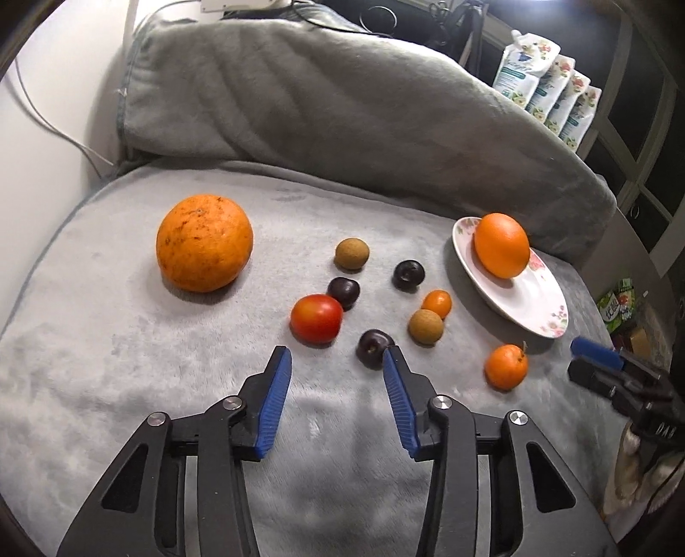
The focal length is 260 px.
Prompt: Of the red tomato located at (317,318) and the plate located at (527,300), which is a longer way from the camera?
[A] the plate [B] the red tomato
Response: A

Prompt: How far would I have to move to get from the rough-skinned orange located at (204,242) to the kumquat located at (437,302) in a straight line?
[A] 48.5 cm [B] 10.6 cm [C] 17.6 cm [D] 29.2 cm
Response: C

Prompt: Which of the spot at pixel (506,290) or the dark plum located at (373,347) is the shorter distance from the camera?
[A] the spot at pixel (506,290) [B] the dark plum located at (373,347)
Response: B

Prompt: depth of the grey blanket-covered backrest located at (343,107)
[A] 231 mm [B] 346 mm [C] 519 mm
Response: A

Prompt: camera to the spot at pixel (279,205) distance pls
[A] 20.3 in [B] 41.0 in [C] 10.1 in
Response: C

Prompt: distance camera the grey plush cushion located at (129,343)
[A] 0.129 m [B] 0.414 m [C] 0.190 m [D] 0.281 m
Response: A

